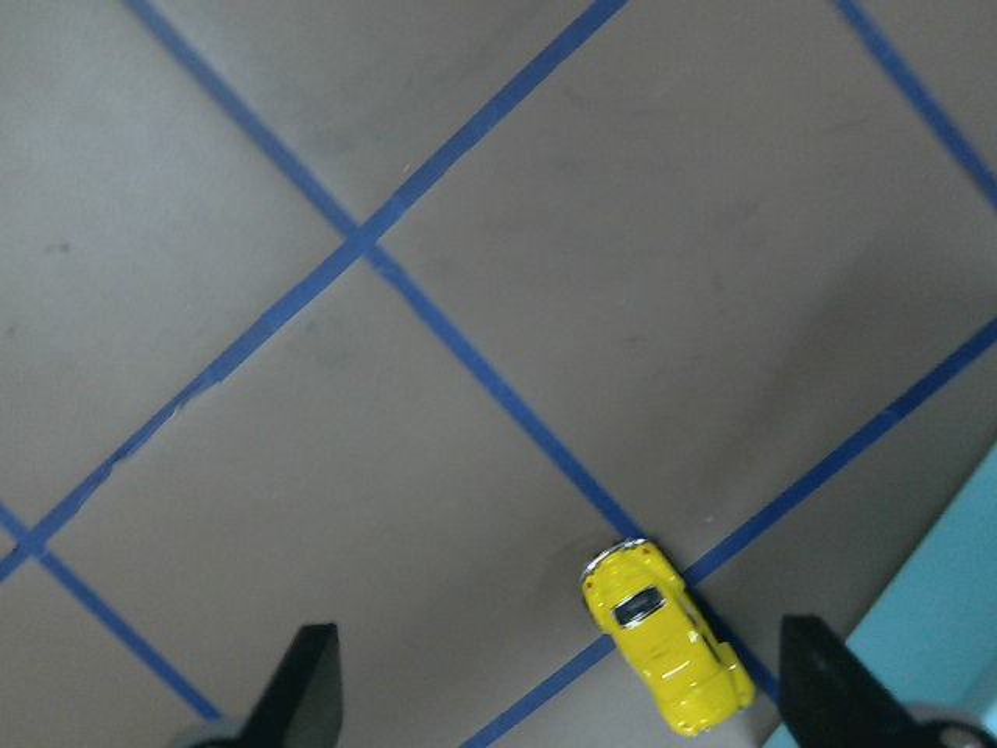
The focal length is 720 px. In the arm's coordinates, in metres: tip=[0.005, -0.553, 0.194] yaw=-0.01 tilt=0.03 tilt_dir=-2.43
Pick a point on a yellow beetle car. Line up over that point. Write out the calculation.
Yellow beetle car: pixel (639, 600)
Going straight down, the gripper lands at: (538, 437)
Error right in the picture ≈ 0.048 m
Error up in the picture ≈ -0.078 m
Picture right, in the arm's axes = (cos(yaw), sin(yaw)) = (cos(-0.01), sin(-0.01)) = (1.000, -0.010)
Picture up, in the arm's axes = (-sin(yaw), cos(yaw)) = (0.010, 1.000)
Move = error right * picture right + error up * picture up = 0.048 * (1.000, -0.010) + (-0.078) * (0.010, 1.000) = (0.047, -0.078) m
Goal = tip + move = (0.005, -0.553) + (0.047, -0.078) = (0.052, -0.631) m
Distance to move = sqrt(0.047^2 + (-0.078)^2) = 0.091 m
Lined up before the move (within 0.02 m)? 0.091 >= 0.02, so no
